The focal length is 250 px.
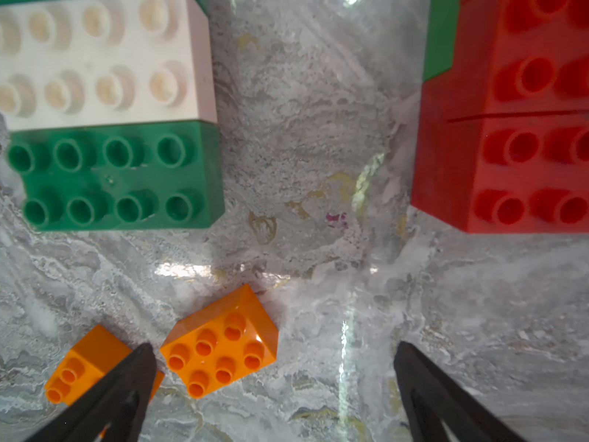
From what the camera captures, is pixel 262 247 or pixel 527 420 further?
pixel 527 420

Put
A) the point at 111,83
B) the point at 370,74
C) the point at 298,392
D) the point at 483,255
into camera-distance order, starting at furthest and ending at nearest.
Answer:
the point at 298,392, the point at 483,255, the point at 370,74, the point at 111,83

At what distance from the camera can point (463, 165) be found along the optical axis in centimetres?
8.1

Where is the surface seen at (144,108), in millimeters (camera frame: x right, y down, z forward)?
(-45, -31, 70)

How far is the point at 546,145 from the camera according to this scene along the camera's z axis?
2.94 inches

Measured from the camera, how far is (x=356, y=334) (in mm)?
135

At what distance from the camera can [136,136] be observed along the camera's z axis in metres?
0.072

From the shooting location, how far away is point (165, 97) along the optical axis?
6.9 cm

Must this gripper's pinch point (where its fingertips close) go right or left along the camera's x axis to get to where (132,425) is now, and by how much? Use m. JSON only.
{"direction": "left", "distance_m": 0.047}

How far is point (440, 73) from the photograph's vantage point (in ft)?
0.304

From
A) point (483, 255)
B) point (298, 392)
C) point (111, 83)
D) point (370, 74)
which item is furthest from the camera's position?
point (298, 392)

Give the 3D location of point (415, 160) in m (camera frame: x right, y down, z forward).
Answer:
(0.052, -0.025, 0.112)

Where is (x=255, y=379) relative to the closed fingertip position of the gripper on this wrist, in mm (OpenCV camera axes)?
(-15, 36, 47)

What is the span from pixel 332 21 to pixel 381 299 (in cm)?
11.8

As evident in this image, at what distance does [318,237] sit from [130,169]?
82 millimetres

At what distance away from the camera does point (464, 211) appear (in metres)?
0.081

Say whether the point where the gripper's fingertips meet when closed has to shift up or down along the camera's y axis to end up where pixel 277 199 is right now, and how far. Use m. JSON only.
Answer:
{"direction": "up", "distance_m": 0.059}

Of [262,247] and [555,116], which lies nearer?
[555,116]

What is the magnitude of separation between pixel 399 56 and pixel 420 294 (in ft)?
0.332

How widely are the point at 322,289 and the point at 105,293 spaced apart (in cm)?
11.8

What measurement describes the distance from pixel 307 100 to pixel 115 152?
75mm

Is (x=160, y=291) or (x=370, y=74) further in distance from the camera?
(x=160, y=291)

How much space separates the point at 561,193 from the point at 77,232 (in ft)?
0.631

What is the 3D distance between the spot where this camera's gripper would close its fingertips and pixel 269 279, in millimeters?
38

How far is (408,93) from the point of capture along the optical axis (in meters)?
0.106

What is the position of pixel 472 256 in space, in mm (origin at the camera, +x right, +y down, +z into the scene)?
(82, 15, 125)

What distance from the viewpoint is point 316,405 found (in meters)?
0.147
